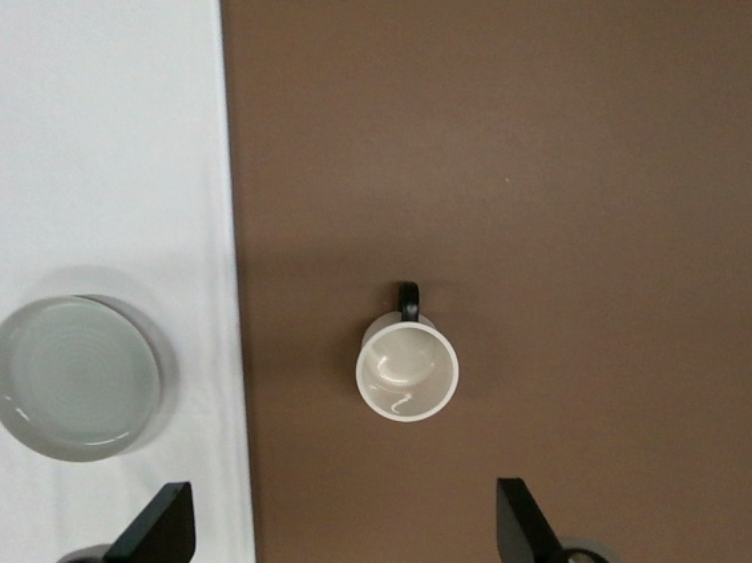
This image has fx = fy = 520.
For lining up with the cup at 407,369, which lateral direction is correct for the gripper? Answer in JSON.

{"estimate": "right"}

Tell me the move, in the camera's own directions (left/right, up/down, forward/back), that brings the cup at 407,369 to where the black handle at 409,294 is. Measure in inches. Roughly is fine. Count right and down and forward as positive. Answer in JSON.

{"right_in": 0, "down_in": -3, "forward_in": -2}

